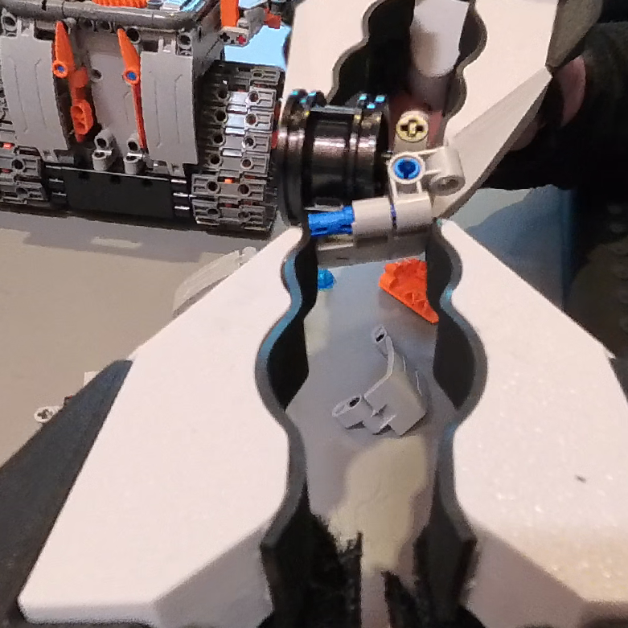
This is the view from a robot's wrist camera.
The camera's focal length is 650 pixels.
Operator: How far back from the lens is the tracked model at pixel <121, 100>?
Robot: 13 in, roughly.
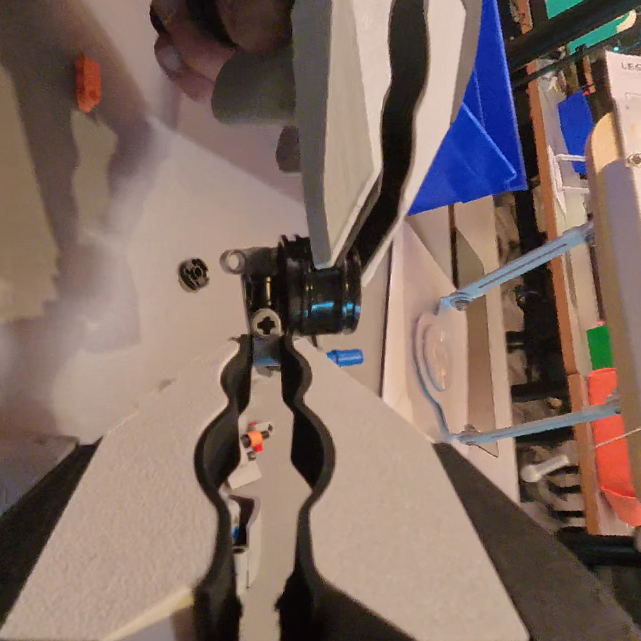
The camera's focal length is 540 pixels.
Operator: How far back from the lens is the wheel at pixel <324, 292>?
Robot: 6 in, roughly.
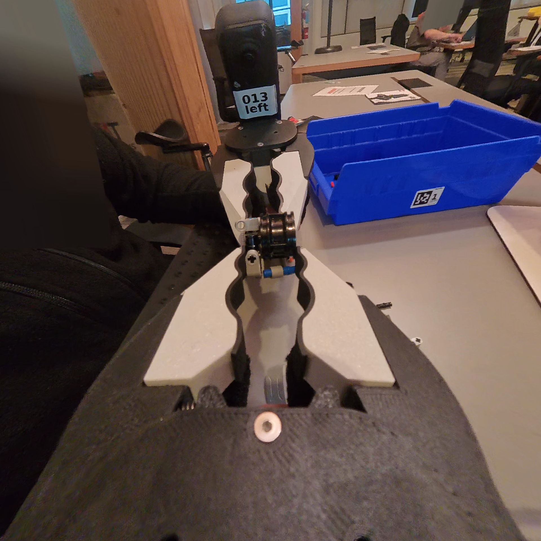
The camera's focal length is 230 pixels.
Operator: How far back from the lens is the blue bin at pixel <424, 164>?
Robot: 12 in, roughly.
